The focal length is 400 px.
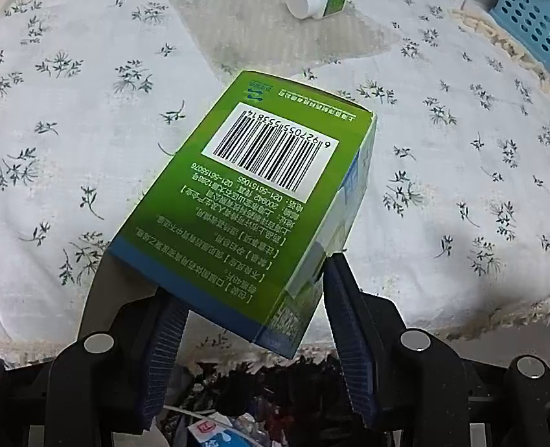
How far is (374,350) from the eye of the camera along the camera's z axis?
0.271ft

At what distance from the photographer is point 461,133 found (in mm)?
387

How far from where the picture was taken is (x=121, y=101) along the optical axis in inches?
12.02

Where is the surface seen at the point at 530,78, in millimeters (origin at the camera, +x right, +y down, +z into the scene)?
(407, -211, 502)

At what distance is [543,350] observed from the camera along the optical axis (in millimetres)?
1215

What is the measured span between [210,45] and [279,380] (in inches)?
15.72

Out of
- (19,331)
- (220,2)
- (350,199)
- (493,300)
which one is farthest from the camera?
(220,2)

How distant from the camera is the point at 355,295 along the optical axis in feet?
0.33

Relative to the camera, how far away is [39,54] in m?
0.31

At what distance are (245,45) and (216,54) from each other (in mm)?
36

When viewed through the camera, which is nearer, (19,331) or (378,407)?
(378,407)

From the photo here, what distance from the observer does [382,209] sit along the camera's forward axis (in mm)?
314

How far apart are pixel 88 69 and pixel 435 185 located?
33.4 cm

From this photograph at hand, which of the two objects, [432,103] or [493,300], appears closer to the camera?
[493,300]

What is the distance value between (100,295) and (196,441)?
557 mm

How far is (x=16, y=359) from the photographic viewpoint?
0.22 m

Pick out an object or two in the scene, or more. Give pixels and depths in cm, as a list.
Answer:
- green box [258,194]: 10.5 cm

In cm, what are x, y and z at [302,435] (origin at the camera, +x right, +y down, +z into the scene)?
(4.9, 35.8, 60.2)
